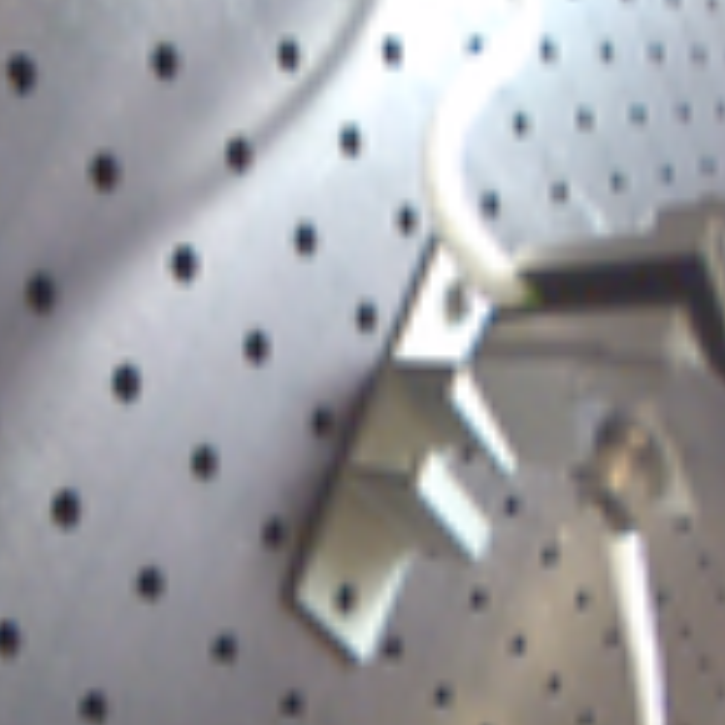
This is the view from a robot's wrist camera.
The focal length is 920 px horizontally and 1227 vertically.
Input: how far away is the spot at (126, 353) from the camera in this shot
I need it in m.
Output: 0.194 meters
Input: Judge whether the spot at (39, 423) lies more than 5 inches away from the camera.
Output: Yep
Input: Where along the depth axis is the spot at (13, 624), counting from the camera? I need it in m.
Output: 0.182 meters
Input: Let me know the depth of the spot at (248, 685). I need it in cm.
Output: 21.7 centimeters
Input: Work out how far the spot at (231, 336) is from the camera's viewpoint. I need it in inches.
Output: 8.3 inches
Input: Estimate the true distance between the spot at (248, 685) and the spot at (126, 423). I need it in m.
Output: 0.059 meters
